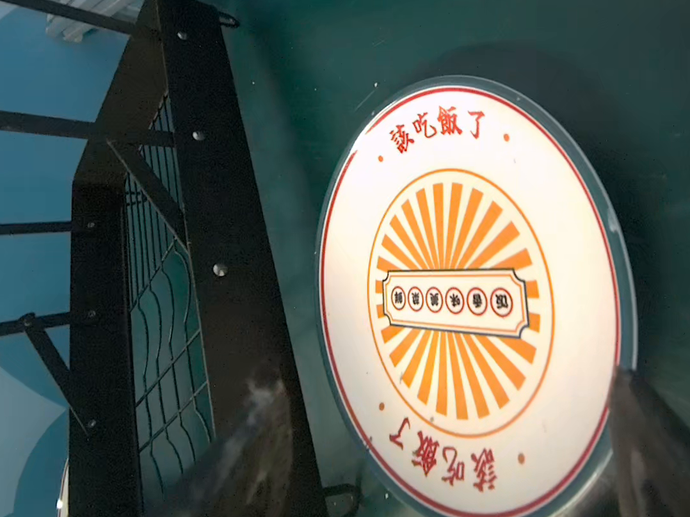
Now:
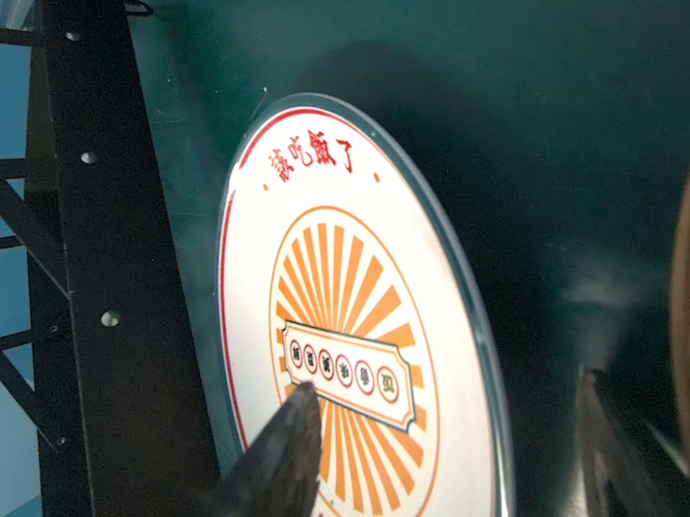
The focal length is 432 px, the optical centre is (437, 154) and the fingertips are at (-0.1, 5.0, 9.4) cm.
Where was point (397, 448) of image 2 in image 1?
[508, 353]
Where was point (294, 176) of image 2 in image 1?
[413, 147]
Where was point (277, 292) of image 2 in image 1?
[380, 248]
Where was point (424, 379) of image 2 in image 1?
[539, 290]
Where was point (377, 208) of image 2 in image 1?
[501, 163]
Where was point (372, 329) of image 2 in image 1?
[489, 260]
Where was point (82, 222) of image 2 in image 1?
[196, 188]
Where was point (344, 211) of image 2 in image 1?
[464, 170]
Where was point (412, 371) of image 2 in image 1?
[528, 286]
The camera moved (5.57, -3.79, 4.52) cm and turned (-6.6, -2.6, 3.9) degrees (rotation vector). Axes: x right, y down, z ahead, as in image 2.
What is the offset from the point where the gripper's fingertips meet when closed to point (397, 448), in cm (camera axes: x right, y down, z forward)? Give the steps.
Same point in image 1: (508, 353)
Lens distortion: small
With the camera's turn undone = (508, 353) rotated by (6.6, 2.6, -3.9) degrees = (536, 291)
Disparity in y = 291 - 448 = -157 px
Pixels from centre = 291 - 154 = 137 px
Depth = (focal length × move down - pixels from centre × move ahead) / disparity = (432 × (-3.79) - 137 × 4.52) / (-157) = (-1637.28 - 619.24) / (-157) = -2256.52 / (-157) = 14.4 cm
Right of the camera ≈ -1.3 cm
Down from the camera ≈ 9.2 cm
Offset = (right, down, depth) - fingertips = (-1.3, 9.2, 14.4) - (-0.1, 5.0, 9.4) = (-1.2, 4.2, 5.0) cm
Between the fingers? no
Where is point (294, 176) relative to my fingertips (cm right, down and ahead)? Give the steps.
Same point in image 1: (413, 147)
Lens distortion: small
With the camera's turn undone = (413, 147) rotated by (6.6, 2.6, -3.9) degrees = (430, 98)
Disparity in x = 430 - 294 = 136 px
Pixels from centre = 430 - 437 = -7 px
Depth = (focal length × move right - pixels from centre × move ahead) / disparity = (432 × 5.57 - (-7) × 4.52) / 136 = (2406.24 - (-31.64)) / 136 = 2437.88 / 136 = 17.9 cm
Right of the camera = (x - centre x) × depth / focal length = (294 - 437) × 17.9 / 432 = -5.9 cm
Down from the camera = (y - centre y) × depth / focal length = (176 - 154) × 17.9 / 432 = 0.9 cm
Offset = (right, down, depth) - fingertips = (-5.9, 0.9, 17.9) - (-0.1, 5.0, 9.4) = (-5.8, -4.1, 8.5) cm
Between the fingers? no
